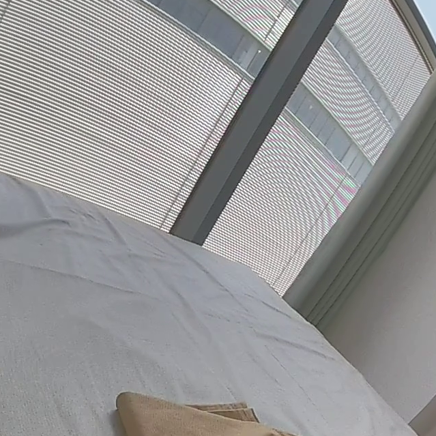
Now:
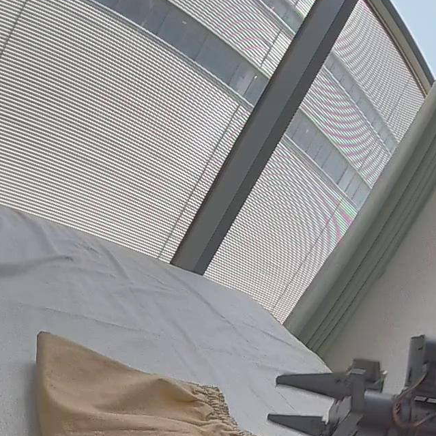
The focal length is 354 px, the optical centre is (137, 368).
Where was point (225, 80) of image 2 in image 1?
[228, 53]
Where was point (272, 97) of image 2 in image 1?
[273, 70]
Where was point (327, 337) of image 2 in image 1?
[327, 311]
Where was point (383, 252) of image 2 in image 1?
[385, 228]
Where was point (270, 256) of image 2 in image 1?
[271, 228]
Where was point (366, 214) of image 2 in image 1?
[366, 191]
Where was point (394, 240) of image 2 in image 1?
[397, 216]
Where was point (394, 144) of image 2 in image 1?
[397, 122]
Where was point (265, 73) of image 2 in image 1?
[268, 46]
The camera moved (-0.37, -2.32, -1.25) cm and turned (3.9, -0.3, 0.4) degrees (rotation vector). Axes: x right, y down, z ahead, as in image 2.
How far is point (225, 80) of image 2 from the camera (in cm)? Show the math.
Same point in image 1: (228, 53)
Lens distortion: too large to triangulate
Depth by eye ≈ 110.6 cm
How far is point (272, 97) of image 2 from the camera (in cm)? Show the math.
Same point in image 1: (273, 70)
Lens distortion: too large to triangulate
Depth by eye ≈ 115.9 cm
